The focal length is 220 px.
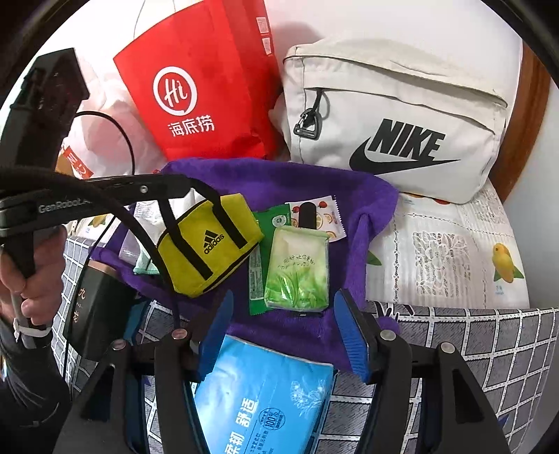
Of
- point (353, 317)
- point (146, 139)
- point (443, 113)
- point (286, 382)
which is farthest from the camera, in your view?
point (146, 139)

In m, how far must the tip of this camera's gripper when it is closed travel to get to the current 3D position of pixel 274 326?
0.071

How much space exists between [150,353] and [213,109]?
0.945 ft

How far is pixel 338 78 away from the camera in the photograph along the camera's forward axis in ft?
0.619

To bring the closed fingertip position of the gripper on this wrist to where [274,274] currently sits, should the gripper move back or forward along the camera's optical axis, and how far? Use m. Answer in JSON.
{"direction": "forward", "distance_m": 0.051}

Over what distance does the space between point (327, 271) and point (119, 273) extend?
0.236 meters

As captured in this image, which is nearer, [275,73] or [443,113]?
[443,113]

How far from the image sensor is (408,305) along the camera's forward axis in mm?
173

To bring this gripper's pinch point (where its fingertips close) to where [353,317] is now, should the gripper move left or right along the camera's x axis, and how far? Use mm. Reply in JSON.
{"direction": "right", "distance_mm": 30}

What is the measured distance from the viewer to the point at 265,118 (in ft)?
0.899

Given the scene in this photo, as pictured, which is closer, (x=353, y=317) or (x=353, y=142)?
(x=353, y=317)

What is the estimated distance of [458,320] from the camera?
0.467 feet

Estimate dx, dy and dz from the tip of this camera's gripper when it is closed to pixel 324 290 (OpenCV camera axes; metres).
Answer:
(0.034, 0.008, 0.047)

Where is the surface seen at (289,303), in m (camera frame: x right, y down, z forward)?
(0.005, 0.053, 0.170)

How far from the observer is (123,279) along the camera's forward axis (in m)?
0.202

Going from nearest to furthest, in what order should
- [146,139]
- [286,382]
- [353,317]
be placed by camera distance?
[353,317]
[286,382]
[146,139]

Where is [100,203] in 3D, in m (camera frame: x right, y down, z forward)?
(-0.099, -0.019, 0.084)

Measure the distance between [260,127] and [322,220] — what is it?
6.19 inches

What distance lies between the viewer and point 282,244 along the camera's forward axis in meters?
0.194

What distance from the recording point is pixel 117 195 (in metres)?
0.097

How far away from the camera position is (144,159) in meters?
0.346

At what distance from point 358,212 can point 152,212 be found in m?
0.268

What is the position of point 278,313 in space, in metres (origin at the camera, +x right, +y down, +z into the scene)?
(-0.005, 0.071, 0.193)

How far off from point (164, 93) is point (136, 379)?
34.2 centimetres

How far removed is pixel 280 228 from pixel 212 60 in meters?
0.222

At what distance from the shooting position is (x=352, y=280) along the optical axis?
0.171 metres

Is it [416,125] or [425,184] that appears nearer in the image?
[416,125]
